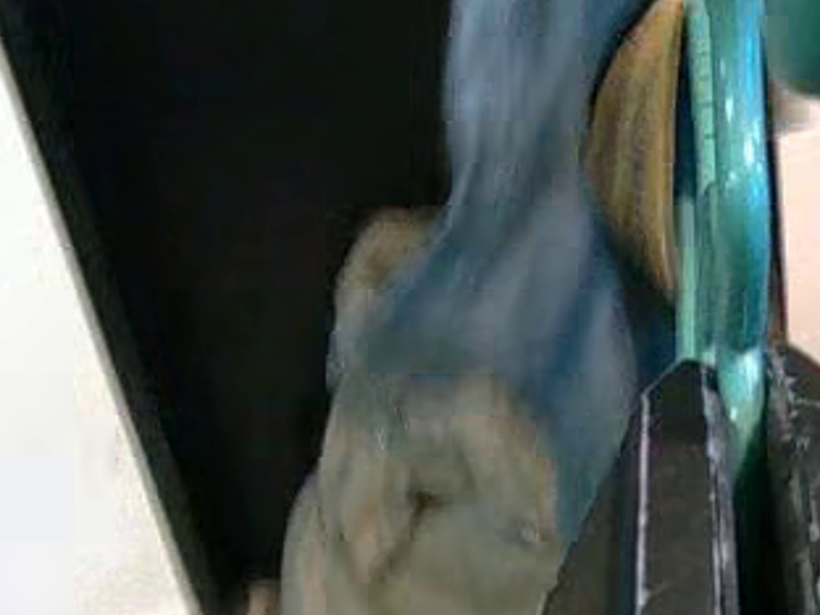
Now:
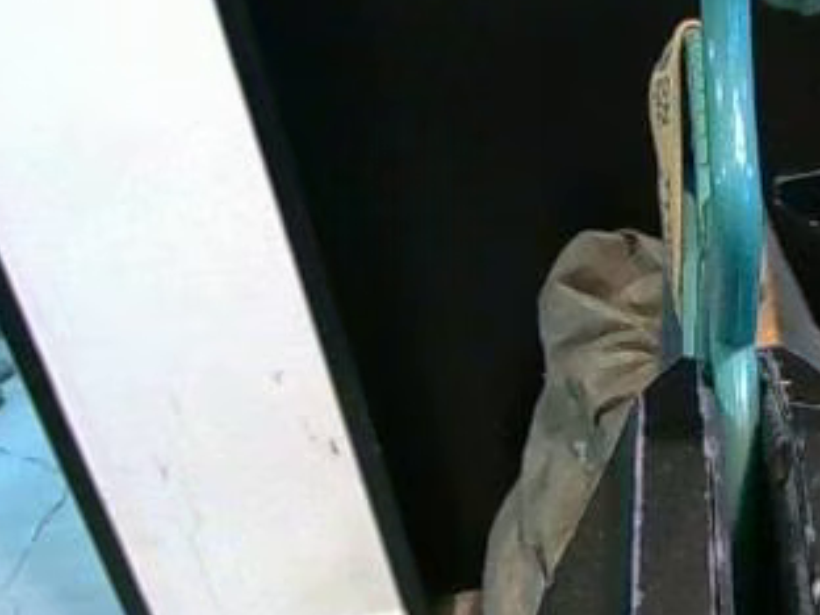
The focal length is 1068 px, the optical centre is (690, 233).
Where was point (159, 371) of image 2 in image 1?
out of view
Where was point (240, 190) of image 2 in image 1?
[7, 182]
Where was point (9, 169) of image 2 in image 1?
out of view
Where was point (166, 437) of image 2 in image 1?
out of view
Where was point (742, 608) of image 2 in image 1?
on the gripper
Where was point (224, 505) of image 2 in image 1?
out of view
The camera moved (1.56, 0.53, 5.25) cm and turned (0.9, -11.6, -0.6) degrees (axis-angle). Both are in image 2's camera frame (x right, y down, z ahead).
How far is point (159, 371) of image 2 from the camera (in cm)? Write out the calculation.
In image 1: out of view, so can't triangulate
Depth by eye ≈ 110.7 cm
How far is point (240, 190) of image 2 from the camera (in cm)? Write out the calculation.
In image 1: (7, 182)
Lens distortion: too large to triangulate
Depth by eye ≈ 106.4 cm
